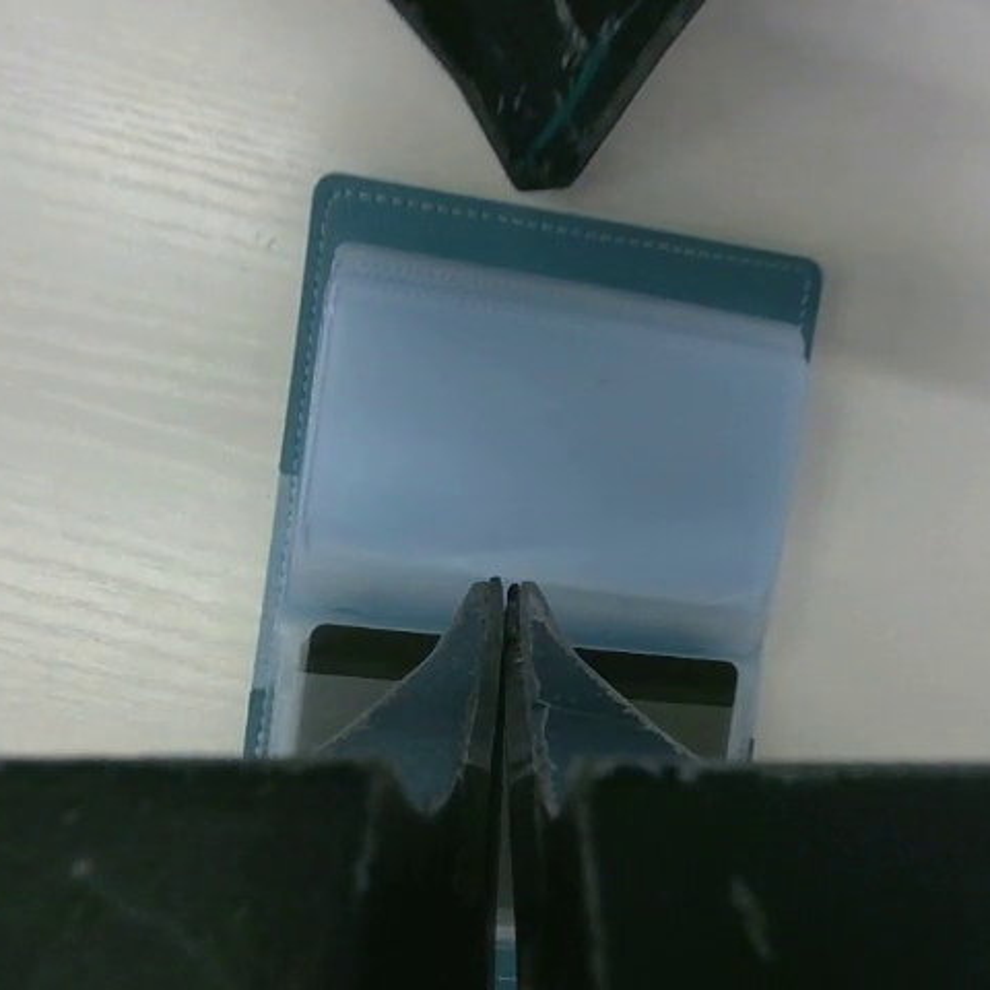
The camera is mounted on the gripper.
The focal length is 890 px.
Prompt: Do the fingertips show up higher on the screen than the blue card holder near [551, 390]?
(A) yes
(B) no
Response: (B) no

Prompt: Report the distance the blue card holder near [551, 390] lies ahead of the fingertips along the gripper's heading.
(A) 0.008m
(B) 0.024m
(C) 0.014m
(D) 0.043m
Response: (D) 0.043m

